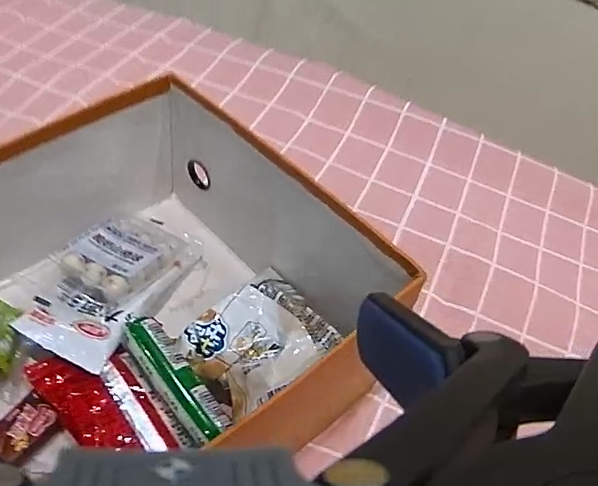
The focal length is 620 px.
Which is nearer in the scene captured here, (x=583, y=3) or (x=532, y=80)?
(x=532, y=80)

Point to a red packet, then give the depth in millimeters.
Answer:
(85,402), 317 millimeters

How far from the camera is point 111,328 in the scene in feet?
1.135

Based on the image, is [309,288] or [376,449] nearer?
[376,449]

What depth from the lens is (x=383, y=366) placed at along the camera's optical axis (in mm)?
128

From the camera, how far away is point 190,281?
42.0cm

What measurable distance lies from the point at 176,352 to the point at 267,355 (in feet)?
0.157

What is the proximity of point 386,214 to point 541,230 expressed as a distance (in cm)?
13.6

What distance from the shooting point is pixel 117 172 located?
16.02 inches

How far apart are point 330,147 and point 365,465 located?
1.559 ft

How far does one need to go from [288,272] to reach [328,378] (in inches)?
4.87

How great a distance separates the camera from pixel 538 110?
61.1 centimetres

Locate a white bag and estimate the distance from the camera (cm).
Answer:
[251, 322], 34.8 cm

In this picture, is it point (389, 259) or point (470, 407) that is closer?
point (470, 407)

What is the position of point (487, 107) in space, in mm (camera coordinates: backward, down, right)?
(-599, -129, 194)

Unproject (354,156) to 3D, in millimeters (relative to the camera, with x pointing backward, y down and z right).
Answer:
(-526, -73, 48)

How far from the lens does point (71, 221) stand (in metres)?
0.405

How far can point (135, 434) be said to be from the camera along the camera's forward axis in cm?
30.8

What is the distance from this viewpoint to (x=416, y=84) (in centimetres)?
60.8

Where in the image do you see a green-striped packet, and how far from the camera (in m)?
(175,379), 0.308 m
